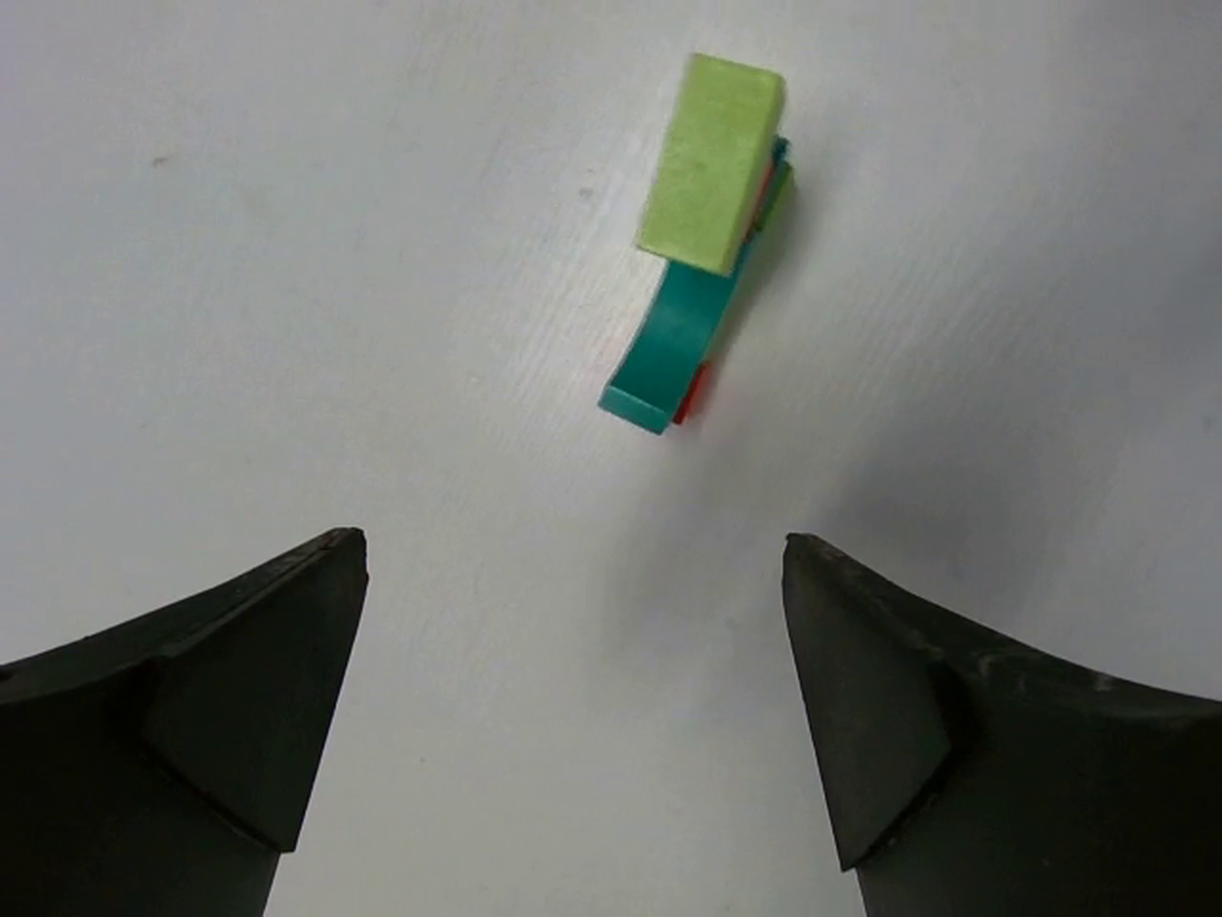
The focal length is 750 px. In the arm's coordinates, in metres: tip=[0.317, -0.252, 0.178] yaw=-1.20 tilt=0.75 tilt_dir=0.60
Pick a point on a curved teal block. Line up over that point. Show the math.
Curved teal block: at (646, 390)
Where the gripper would land: (672, 441)
Error right in the picture ≈ -0.004 m
Error up in the picture ≈ 0.024 m
Picture right, in the arm's axes = (cos(yaw), sin(yaw)) = (cos(-1.20), sin(-1.20)) = (0.362, -0.932)
Picture up, in the arm's axes = (-sin(yaw), cos(yaw)) = (0.932, 0.362)
Move = error right × picture right + error up × picture up = -0.004 × (0.362, -0.932) + 0.024 × (0.932, 0.362) = (0.021, 0.012) m
New position = tip + move = (0.317, -0.252) + (0.021, 0.012) = (0.338, -0.240) m
Distance to move = √(0.021² + 0.012²) = 0.024 m
Lined up before moving (within 0.02 m)? 0.024 ≥ 0.02, so no
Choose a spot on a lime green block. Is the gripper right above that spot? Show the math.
Lime green block: at (728, 113)
Where the gripper would land: (672, 441)
Error right in the picture ≈ 0.026 m
Error up in the picture ≈ 0.098 m
Picture right, in the arm's axes = (cos(yaw), sin(yaw)) = (cos(-1.20), sin(-1.20)) = (0.362, -0.932)
Picture up, in the arm's axes = (-sin(yaw), cos(yaw)) = (0.932, 0.362)
Move = error right × picture right + error up × picture up = 0.026 × (0.362, -0.932) + 0.098 × (0.932, 0.362) = (0.101, 0.011) m
New position = tip + move = (0.317, -0.252) + (0.101, 0.011) = (0.418, -0.241) m
Distance to move = √(0.101² + 0.011²) = 0.102 m
Lined up (within 0.02 m)? 0.102 ≥ 0.02, so no
